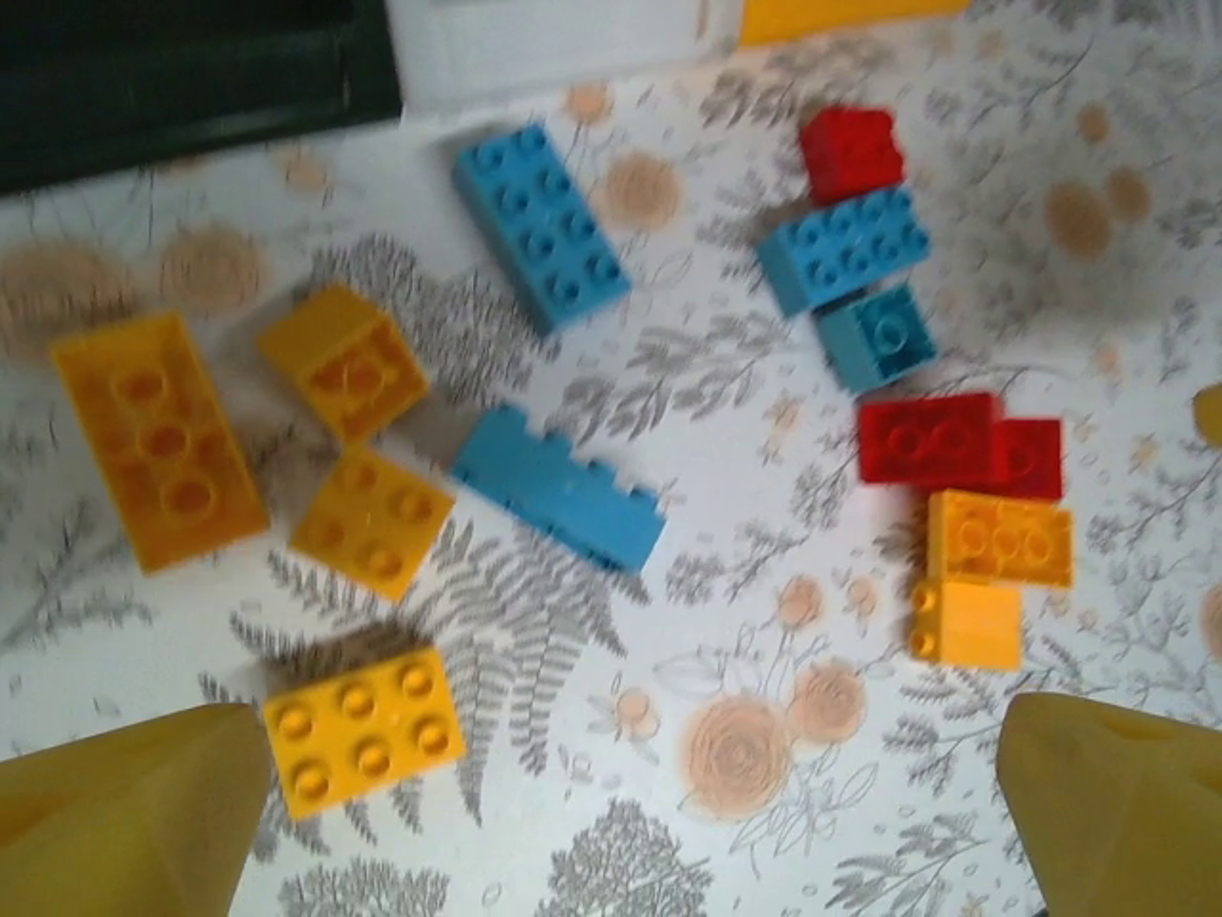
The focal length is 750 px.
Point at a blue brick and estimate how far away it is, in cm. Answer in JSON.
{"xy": [825, 256], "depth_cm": 27.4}
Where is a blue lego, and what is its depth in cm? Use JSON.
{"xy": [531, 214], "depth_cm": 23.8}
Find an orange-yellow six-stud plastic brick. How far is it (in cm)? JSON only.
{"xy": [371, 726], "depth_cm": 20.2}
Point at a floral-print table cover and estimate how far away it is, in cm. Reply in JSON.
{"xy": [711, 734], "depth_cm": 25.4}
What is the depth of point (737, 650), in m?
0.262
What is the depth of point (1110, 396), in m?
0.339
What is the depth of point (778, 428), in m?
0.279
